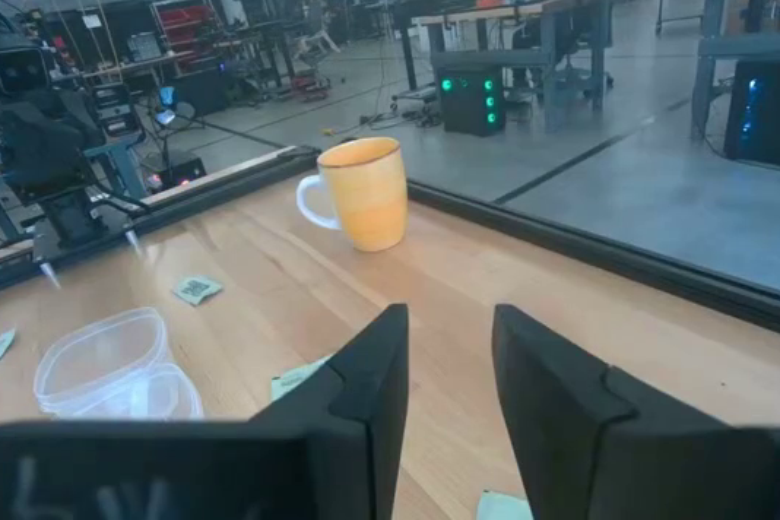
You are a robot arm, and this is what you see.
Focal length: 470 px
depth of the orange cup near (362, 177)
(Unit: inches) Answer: Estimated at 18.3 inches.
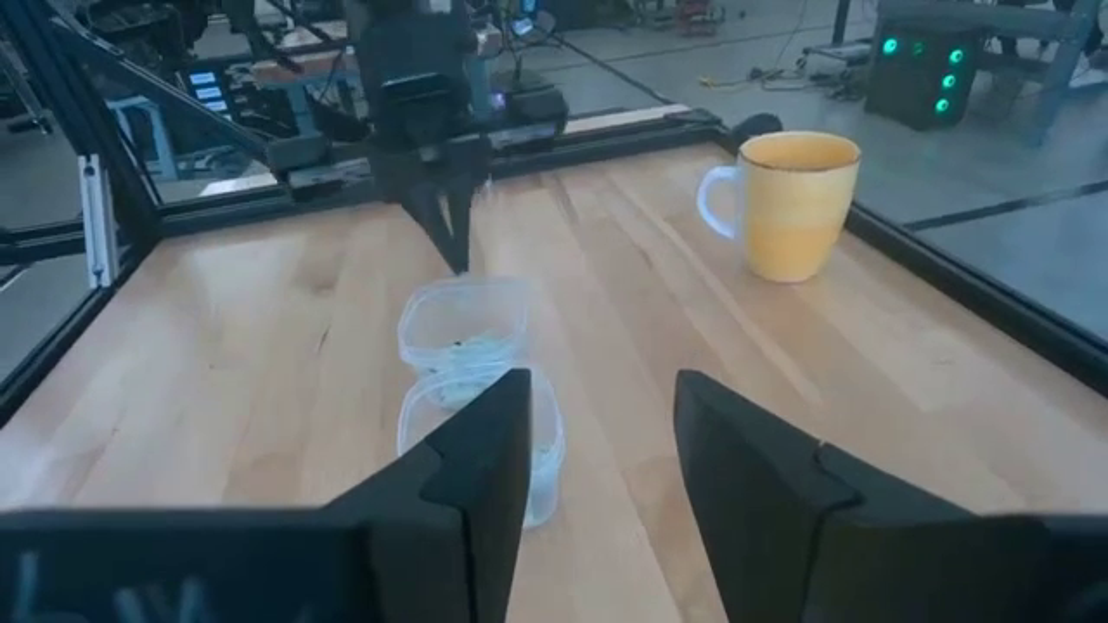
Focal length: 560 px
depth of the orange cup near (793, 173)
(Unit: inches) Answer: Estimated at 16.1 inches.
